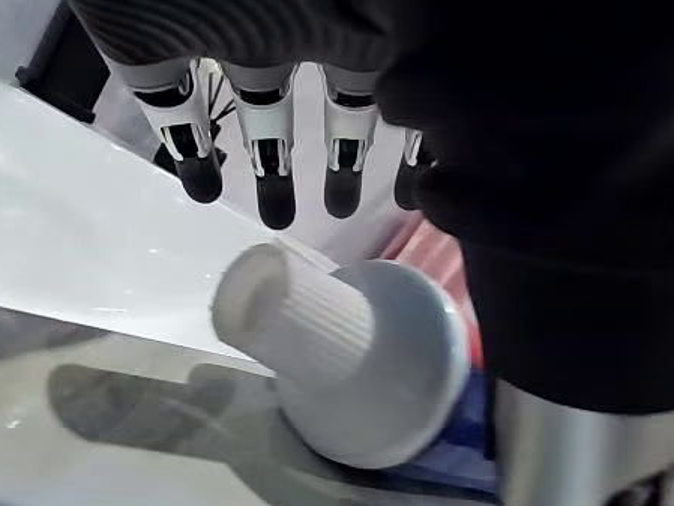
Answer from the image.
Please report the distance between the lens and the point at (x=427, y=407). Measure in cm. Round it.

Close to 14 centimeters.

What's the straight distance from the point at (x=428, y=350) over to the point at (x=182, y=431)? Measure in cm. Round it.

Roughly 8 centimeters in a straight line.

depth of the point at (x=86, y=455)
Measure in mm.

Approximately 110 millimeters.

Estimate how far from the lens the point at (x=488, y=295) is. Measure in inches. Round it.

I'd estimate 3 inches.

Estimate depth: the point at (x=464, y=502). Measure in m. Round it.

Maybe 0.18 meters.

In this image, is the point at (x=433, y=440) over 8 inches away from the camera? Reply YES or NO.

NO

